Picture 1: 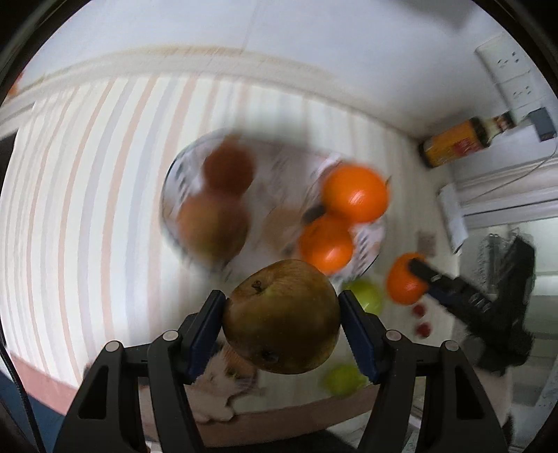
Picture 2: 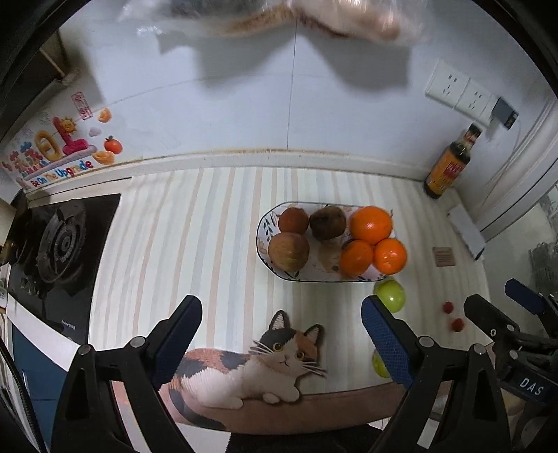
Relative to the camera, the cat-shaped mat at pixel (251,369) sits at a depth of thirty centimetres.
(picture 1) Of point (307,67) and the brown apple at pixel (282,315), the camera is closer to the brown apple at pixel (282,315).
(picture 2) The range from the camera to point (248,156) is forty-six centimetres.
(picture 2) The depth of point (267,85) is thirty-one centimetres.
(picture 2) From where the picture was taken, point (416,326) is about thirty-three centimetres away.
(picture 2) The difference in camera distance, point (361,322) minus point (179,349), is twenty-six centimetres.
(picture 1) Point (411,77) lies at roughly twenty-two centimetres from the camera.
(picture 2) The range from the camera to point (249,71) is twenty-eight centimetres.
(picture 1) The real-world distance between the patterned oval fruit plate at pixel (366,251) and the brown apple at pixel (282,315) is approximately twenty-two centimetres.
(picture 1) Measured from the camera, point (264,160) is twenty-five centimetres away.
